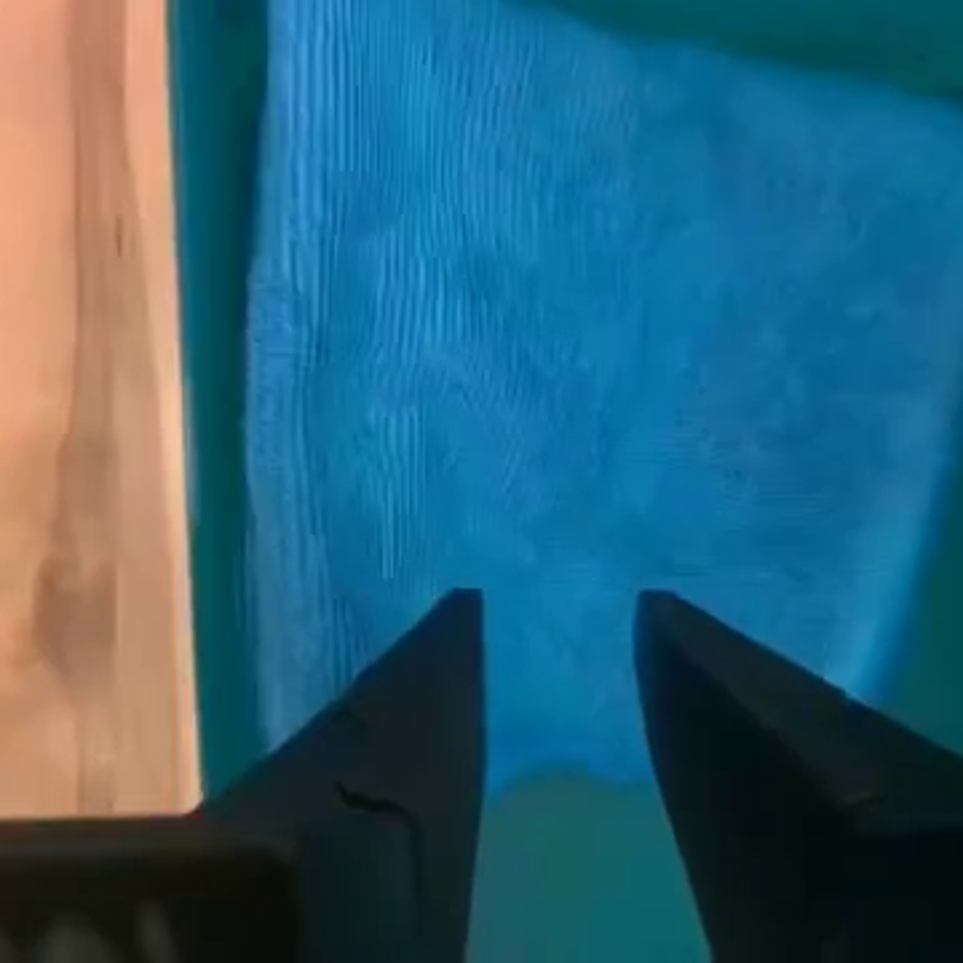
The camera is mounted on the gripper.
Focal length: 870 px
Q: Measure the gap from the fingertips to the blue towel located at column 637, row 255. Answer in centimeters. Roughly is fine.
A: 10
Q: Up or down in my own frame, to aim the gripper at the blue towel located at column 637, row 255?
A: up
